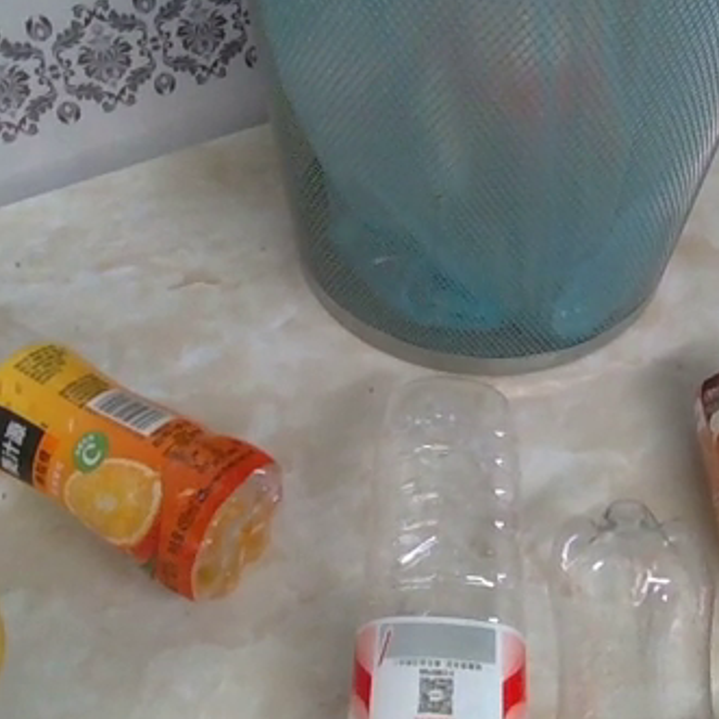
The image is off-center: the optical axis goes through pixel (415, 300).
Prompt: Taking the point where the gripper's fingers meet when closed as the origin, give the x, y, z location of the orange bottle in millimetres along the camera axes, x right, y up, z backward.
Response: (-118, -31, -240)

